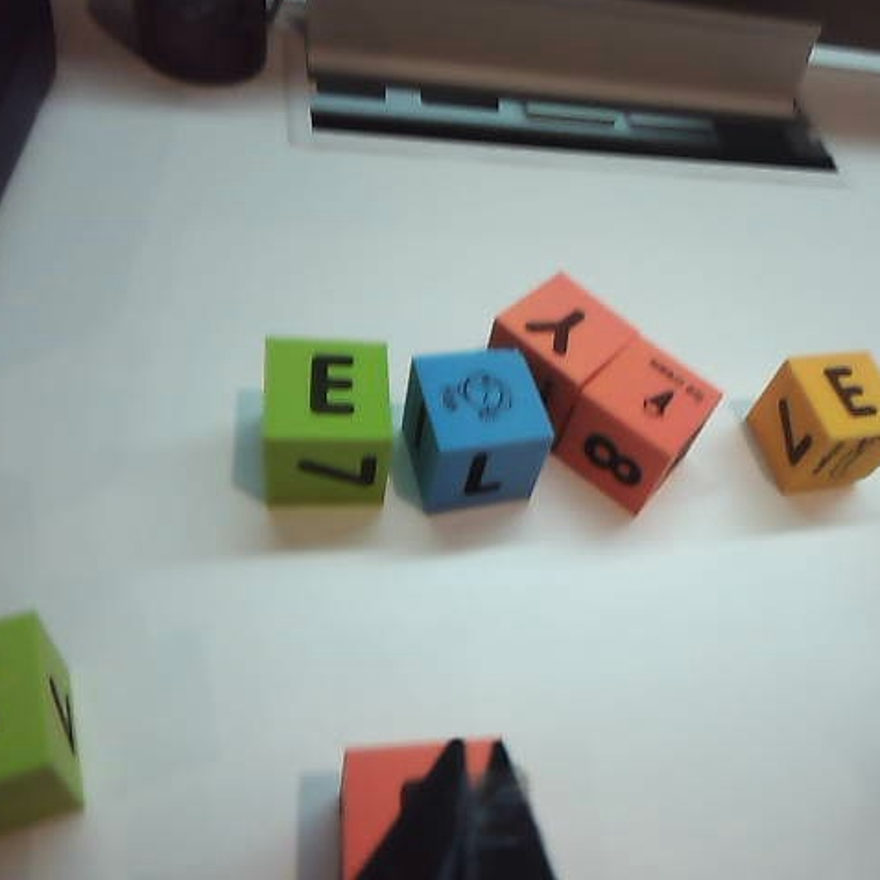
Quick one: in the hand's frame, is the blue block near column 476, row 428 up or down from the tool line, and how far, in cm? The TCP, moving up or down in gripper coordinates to center on the blue block near column 476, row 428, needs to go 8.4 cm down.
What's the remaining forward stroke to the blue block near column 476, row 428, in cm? Roughly 24.0 cm ahead of the tips.
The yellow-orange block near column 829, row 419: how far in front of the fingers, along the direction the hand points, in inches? 11.4 in ahead.
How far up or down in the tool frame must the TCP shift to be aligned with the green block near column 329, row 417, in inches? For the arm to point straight at the green block near column 329, row 417, its up/down shift in the end effector's frame is 2.9 in down.
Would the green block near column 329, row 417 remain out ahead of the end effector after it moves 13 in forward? No
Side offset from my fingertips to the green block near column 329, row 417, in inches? Roughly 3.3 in to the left for the green block near column 329, row 417.
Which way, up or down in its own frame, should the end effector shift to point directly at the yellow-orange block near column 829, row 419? To aim directly at the yellow-orange block near column 829, row 419, the end effector must shift, in its own frame, down.
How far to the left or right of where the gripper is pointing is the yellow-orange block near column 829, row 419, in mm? 136 mm to the right, more or less.
